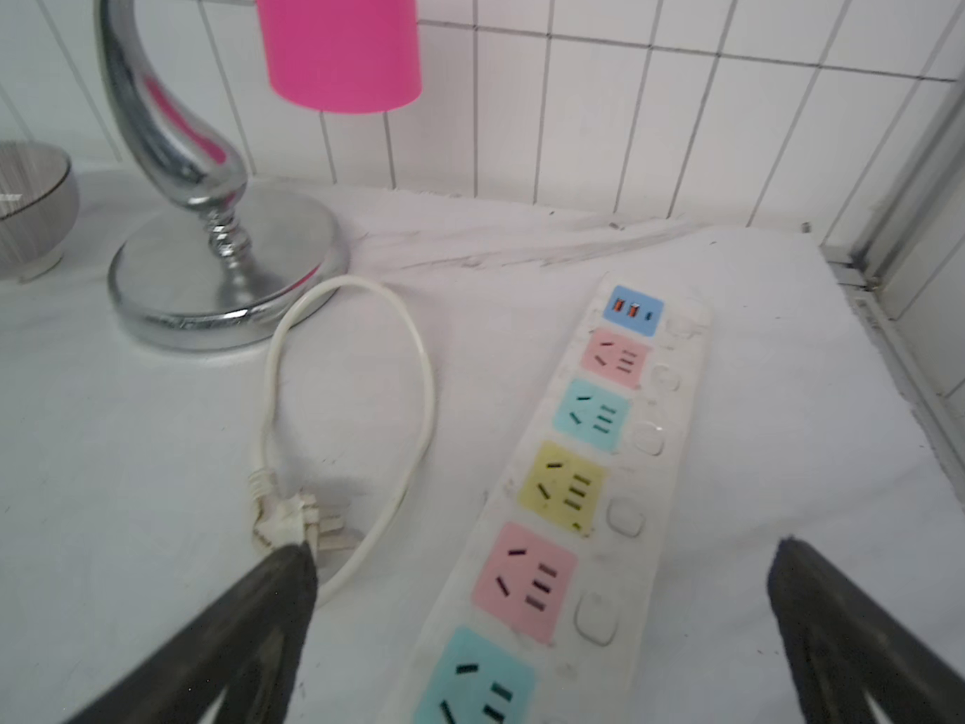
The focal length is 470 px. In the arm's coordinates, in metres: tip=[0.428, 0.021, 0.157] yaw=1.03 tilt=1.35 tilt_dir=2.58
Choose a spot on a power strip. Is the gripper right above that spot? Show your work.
Power strip: at (530, 637)
Going straight down, the gripper lands at: (509, 714)
Offset right in the image ≈ 0.006 m
Offset up in the image ≈ 0.021 m
Image right, in the arm's axes = (cos(yaw), sin(yaw)) = (cos(1.03), sin(1.03)) = (0.515, 0.857)
Image up, in the arm's axes = (-sin(yaw), cos(yaw)) = (-0.857, 0.515)
Move = offset right × image right + offset up × image up = 0.006 × (0.515, 0.857) + 0.021 × (-0.857, 0.515) = (-0.015, 0.016) m
Target = tip + move = (0.428, 0.021) + (-0.015, 0.016) = (0.413, 0.037) m
Length of the move = √((-0.015)² + 0.016²) = 0.022 m
Lined up (within 0.02 m)? 0.022 ≥ 0.02, so no
